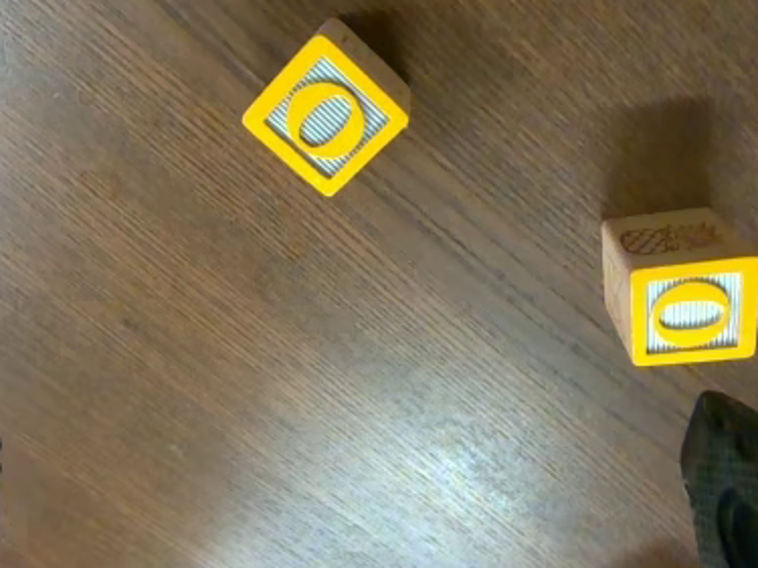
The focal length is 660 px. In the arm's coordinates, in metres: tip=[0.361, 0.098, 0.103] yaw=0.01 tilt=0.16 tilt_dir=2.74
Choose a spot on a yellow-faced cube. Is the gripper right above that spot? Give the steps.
Yellow-faced cube: pixel (326, 114)
Going straight down, the gripper lands at: (370, 184)
Gap right in the image ≈ -0.009 m
Gap up in the image ≈ 0.029 m
Image right, in the arm's axes = (cos(yaw), sin(yaw)) = (cos(0.01), sin(0.01)) = (1.000, 0.010)
Image up, in the arm's axes = (-sin(yaw), cos(yaw)) = (-0.010, 1.000)
Move = gap right * image right + gap up * image up = -0.009 * (1.000, 0.010) + 0.029 * (-0.010, 1.000) = (-0.009, 0.029) m
New position = tip + move = (0.361, 0.098) + (-0.009, 0.029) = (0.352, 0.127) m
Distance to move = sqrt((-0.009)^2 + 0.029^2) = 0.030 m
Lined up (within 0.02 m)? 0.030 >= 0.02, so no
